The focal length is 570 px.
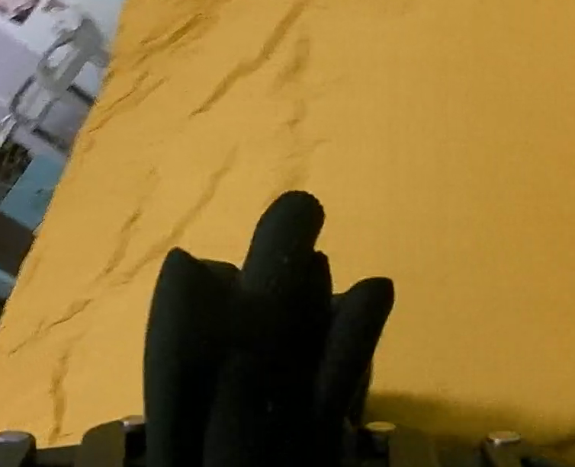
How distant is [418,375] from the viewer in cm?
28.5

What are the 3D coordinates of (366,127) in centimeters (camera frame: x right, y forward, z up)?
(6.7, 47.9, 9.0)

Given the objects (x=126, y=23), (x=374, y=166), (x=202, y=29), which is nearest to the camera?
(x=374, y=166)

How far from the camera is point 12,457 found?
0.079 metres

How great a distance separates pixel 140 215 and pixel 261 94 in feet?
0.860

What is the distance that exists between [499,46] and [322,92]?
0.229 m

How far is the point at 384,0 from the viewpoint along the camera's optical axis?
0.626 meters

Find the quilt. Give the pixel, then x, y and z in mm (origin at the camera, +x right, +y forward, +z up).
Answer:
(494,94), at (142, 370, 96)

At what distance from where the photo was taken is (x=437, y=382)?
272mm

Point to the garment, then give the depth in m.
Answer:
(493, 132), 0.350 m

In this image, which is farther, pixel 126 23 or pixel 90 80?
pixel 90 80

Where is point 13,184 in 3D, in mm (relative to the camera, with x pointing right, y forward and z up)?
(-1064, 2063, 201)

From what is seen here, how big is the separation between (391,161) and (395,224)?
67 mm

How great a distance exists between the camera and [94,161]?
122.2 cm

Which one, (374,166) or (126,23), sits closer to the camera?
(374,166)

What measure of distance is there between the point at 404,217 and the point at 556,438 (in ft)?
0.634

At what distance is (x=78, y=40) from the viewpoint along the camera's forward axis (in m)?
1.844

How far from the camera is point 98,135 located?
1.336 metres

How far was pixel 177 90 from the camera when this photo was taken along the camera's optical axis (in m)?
1.114
